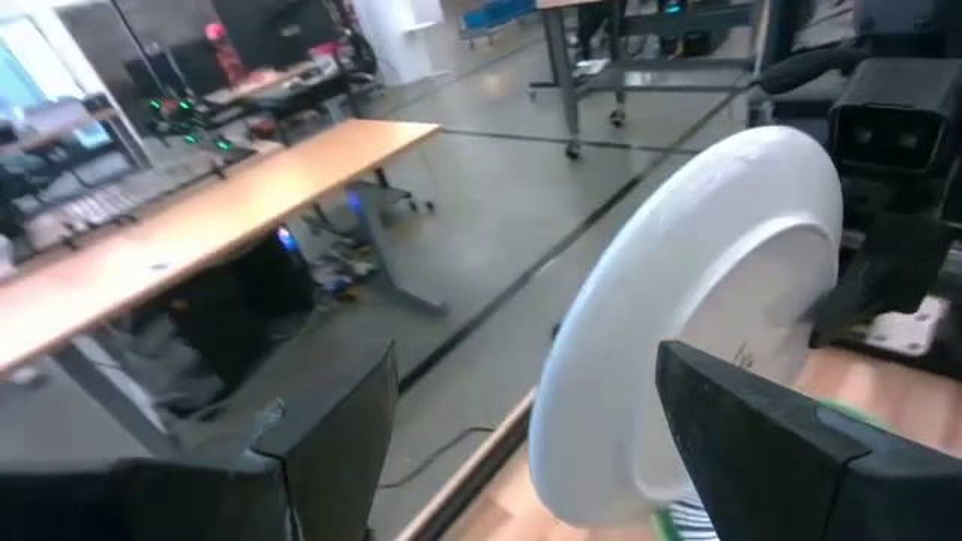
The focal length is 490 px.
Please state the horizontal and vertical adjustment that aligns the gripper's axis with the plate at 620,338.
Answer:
Right: 3.5 cm and down: 2.0 cm.
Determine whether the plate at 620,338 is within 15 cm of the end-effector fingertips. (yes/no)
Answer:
Yes.
